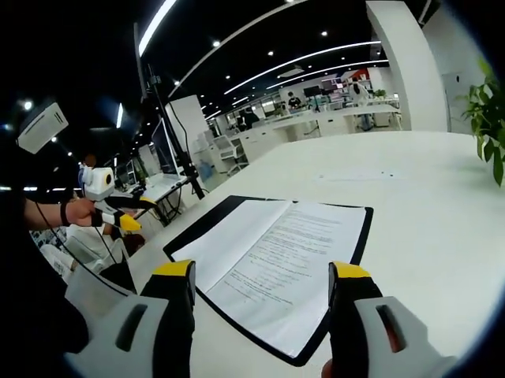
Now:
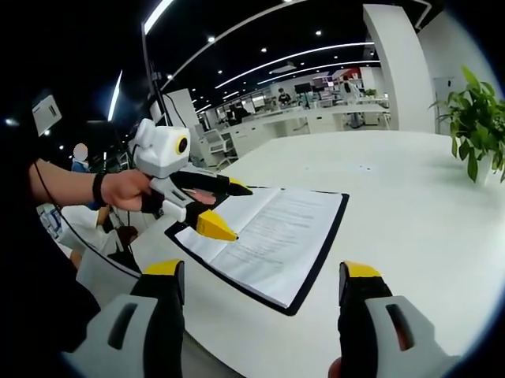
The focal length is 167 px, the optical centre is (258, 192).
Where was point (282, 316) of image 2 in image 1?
[289, 367]
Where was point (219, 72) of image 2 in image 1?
[227, 77]
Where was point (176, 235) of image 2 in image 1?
[173, 255]
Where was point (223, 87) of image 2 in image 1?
[232, 93]
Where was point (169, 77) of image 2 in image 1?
[176, 84]
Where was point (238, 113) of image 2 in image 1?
[248, 118]
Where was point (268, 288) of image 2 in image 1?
[274, 335]
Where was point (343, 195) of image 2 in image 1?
[367, 209]
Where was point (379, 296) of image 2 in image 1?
on the gripper
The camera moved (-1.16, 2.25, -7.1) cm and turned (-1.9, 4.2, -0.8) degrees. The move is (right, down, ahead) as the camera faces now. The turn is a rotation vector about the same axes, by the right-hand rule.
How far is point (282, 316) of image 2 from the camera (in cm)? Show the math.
Match in image 1: (289, 367)
Lens distortion: too large to triangulate
Estimated depth ≈ 18.9 cm
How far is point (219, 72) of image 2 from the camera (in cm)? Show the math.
Match in image 1: (227, 77)
Lens distortion: too large to triangulate
Estimated depth ≈ 408.3 cm
